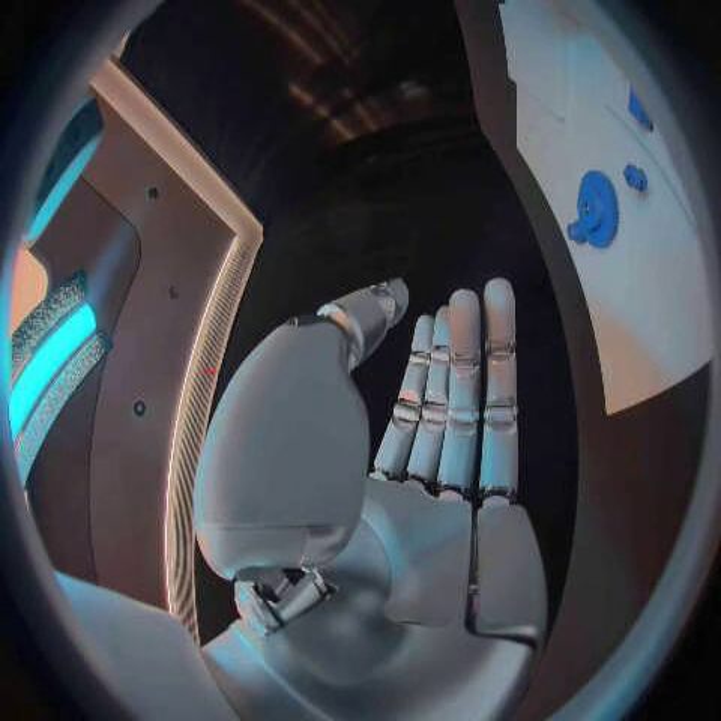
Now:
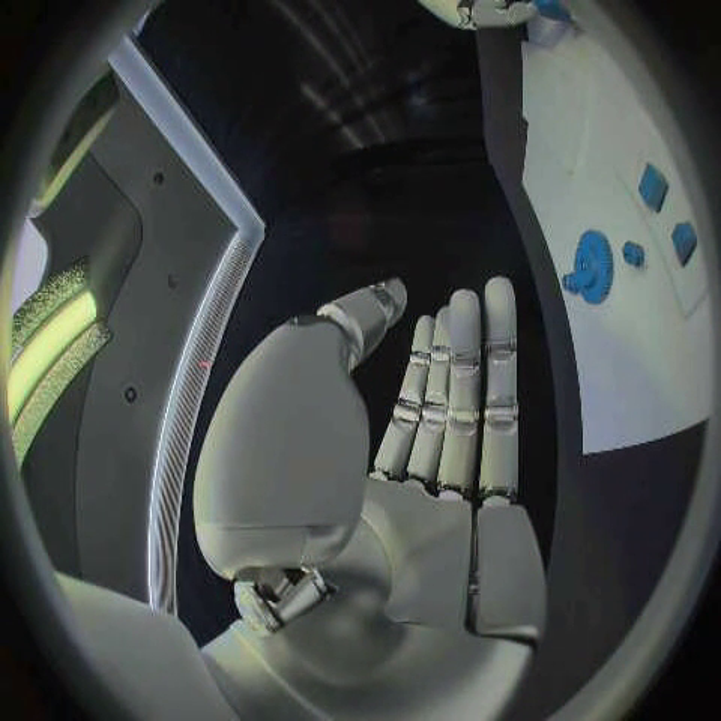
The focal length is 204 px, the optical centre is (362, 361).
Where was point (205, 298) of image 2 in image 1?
[207, 306]
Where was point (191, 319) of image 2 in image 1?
[195, 328]
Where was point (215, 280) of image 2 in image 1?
[216, 287]
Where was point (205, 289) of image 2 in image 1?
[207, 297]
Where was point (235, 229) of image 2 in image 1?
[233, 234]
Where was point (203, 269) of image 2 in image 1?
[204, 278]
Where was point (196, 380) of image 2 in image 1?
[204, 387]
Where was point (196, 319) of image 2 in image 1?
[199, 327]
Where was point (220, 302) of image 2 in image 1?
[222, 309]
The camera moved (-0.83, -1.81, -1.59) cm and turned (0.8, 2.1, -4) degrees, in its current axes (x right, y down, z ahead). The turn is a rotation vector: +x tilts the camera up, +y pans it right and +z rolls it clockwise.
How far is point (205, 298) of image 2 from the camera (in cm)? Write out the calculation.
Same point in image 1: (207, 306)
Lens distortion: too large to triangulate
Depth by eye ~ 123.1 cm
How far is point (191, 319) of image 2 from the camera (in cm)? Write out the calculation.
Same point in image 1: (195, 328)
Lens distortion: too large to triangulate
Depth by eye ~ 114.9 cm
